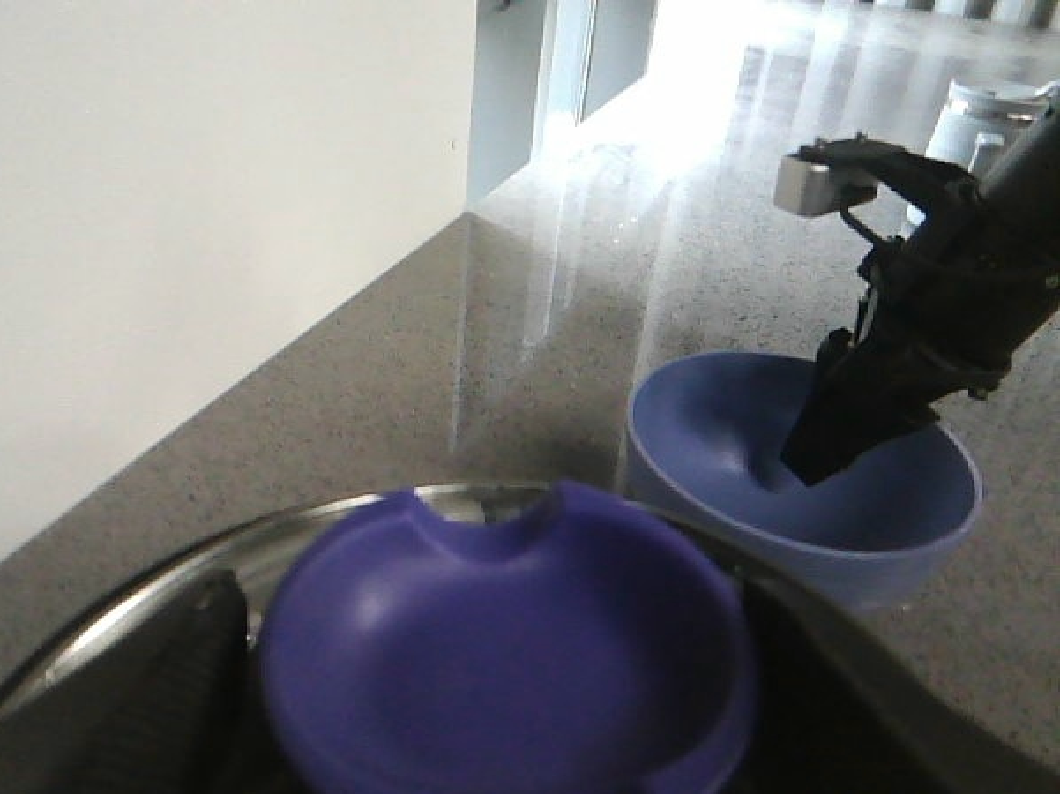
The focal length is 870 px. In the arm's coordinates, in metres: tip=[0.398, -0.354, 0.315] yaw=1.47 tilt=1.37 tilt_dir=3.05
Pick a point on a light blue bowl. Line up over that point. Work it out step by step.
Light blue bowl: at (727, 440)
Spot straight below the gripper: (493, 635)
Error right in the picture: about 0.128 m
Error up in the picture: about 0.290 m
Picture right, in the arm's axes = (cos(yaw), sin(yaw)) = (cos(1.47), sin(1.47)) = (0.101, 0.995)
Picture up, in the arm's axes = (-sin(yaw), cos(yaw)) = (-0.995, 0.101)
Move = error right * picture right + error up * picture up = 0.128 * (0.101, 0.995) + 0.290 * (-0.995, 0.101) = (-0.276, 0.157) m
New position = tip + move = (0.398, -0.354) + (-0.276, 0.157) = (0.122, -0.197) m
Length of the move = sqrt((-0.276)^2 + 0.157^2) = 0.318 m
Lined up before moving (within 0.02 m)? 0.318 >= 0.02, so no
